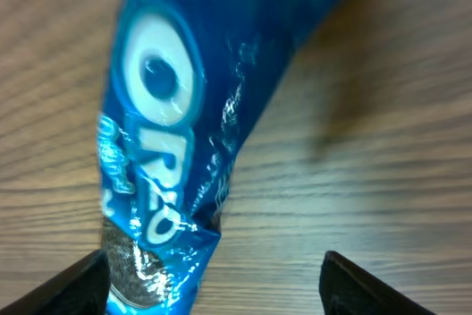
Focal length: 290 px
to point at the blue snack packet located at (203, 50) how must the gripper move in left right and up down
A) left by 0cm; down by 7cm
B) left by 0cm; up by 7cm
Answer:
B
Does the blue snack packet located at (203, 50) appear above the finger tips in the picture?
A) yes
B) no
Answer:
A
